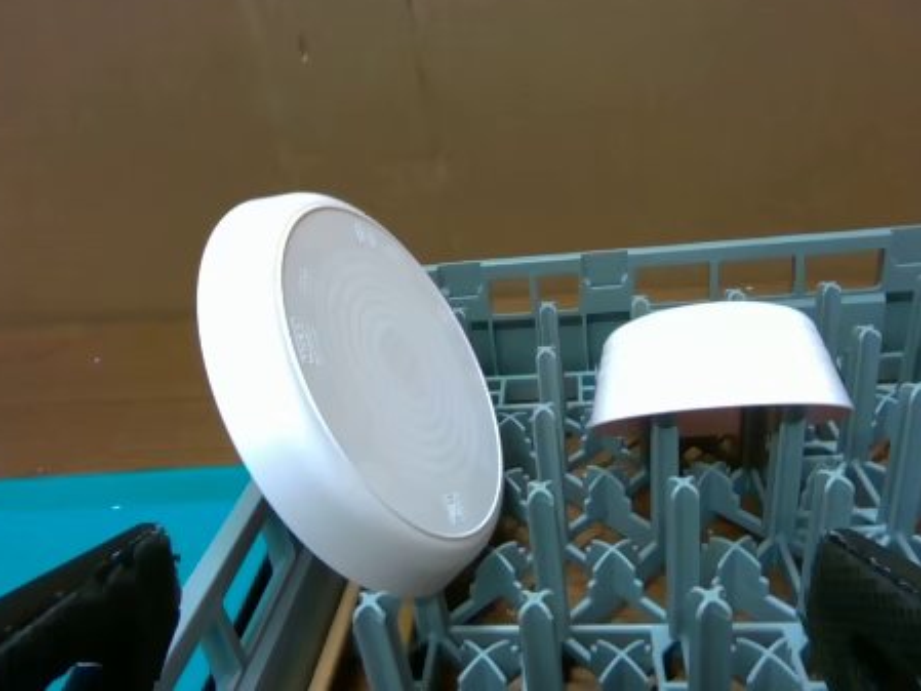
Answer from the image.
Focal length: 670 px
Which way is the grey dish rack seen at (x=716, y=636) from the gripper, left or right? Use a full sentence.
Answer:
In this image, the grey dish rack sits on the gripper's right.
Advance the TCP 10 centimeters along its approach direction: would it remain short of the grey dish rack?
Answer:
no
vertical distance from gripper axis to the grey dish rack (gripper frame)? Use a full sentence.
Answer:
The up/down offset of the grey dish rack from the tool axis, in the gripper frame, is 9.6 centimeters down.
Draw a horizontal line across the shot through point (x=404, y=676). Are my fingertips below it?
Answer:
No.
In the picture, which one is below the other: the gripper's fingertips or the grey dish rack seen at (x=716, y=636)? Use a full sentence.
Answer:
In the picture, the grey dish rack seen at (x=716, y=636) is below the gripper's fingertips.
